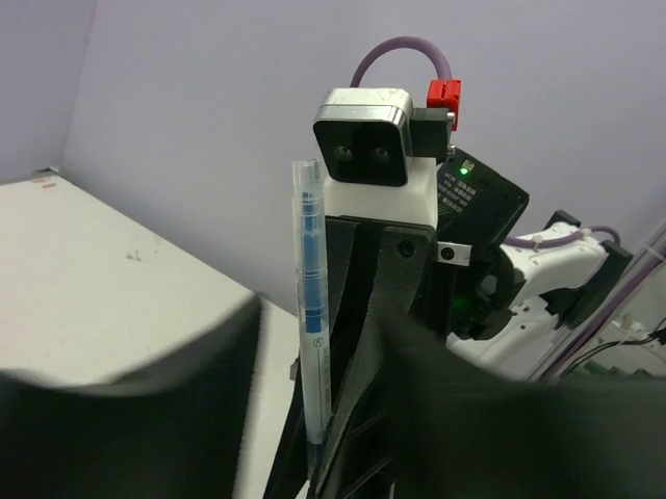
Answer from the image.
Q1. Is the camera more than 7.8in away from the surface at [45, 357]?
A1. Yes.

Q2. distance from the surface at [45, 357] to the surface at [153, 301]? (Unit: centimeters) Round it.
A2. 18cm.

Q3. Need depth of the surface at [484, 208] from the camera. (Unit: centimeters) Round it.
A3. 24cm.

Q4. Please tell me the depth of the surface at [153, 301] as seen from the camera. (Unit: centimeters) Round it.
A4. 63cm.

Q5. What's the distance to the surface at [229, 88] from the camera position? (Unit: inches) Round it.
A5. 28in.

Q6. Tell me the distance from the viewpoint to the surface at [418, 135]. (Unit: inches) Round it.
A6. 7in.

